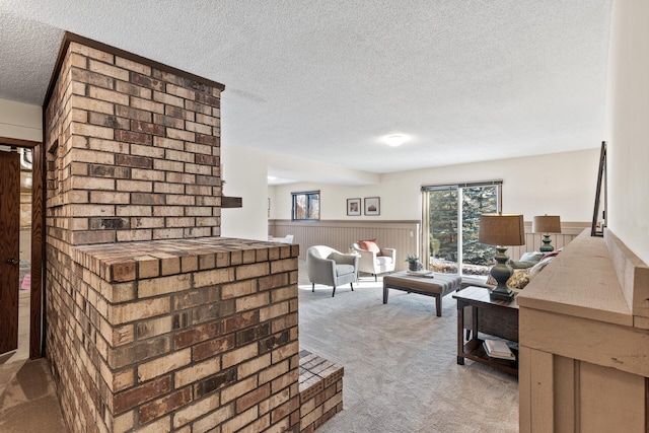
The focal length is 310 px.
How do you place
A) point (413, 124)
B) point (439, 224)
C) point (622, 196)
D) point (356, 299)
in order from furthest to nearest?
point (439, 224) > point (356, 299) > point (413, 124) > point (622, 196)

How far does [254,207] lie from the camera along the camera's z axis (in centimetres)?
441

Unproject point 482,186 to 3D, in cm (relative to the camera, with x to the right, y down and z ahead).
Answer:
(292, -56, 579)

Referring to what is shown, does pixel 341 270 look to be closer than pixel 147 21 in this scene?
No

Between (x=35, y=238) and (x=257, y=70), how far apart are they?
243 cm

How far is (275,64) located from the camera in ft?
6.88

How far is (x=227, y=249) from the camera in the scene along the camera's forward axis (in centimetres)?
138

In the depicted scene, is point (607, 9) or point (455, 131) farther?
point (455, 131)

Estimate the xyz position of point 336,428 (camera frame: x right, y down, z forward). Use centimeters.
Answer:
(7, 127, 187)

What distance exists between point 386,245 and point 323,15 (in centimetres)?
601

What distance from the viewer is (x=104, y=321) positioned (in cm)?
110

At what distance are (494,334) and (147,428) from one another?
291 cm

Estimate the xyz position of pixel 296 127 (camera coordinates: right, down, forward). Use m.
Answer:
(-0.32, -1.02, 3.58)

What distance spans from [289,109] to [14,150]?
8.53 ft

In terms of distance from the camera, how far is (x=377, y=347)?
302 cm

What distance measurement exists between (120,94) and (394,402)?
2.61 meters

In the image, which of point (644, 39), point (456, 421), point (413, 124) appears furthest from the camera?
point (413, 124)

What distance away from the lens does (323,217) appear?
8570mm

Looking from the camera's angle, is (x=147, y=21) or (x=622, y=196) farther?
(x=147, y=21)

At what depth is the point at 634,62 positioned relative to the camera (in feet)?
2.81

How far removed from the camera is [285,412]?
63.0 inches

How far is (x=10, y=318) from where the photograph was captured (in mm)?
2902

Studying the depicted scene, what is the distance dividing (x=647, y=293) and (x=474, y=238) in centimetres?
601
